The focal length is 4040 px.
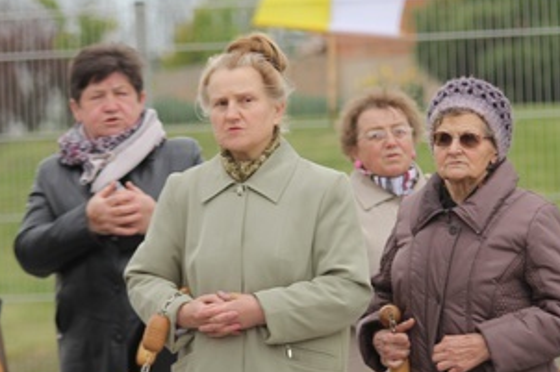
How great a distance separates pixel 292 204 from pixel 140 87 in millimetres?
2174

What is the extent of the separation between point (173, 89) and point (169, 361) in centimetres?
1293

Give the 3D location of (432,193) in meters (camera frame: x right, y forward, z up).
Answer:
(0.47, 12.48, -0.02)

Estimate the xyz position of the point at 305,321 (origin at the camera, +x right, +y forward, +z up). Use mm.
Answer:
(73, 11861, -397)

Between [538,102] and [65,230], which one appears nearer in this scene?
[65,230]

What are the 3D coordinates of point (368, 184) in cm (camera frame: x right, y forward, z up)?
(32, 1478, 1)

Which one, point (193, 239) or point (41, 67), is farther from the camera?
point (41, 67)

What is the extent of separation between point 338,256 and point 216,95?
0.68 metres

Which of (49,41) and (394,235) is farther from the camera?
(49,41)

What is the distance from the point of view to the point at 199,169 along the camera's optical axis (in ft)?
41.2

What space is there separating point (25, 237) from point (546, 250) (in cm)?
247

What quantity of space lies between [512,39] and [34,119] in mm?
3363

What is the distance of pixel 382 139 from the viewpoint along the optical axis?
14.7m

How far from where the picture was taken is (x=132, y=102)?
46.2 ft

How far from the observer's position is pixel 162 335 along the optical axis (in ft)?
39.8

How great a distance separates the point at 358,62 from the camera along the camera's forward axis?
88.6ft

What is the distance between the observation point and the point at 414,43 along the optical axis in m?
27.0

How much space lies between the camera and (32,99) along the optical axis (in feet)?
89.1

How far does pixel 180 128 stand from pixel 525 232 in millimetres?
14695

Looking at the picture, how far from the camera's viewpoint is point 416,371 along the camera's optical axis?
12.2 metres

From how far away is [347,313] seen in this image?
471 inches
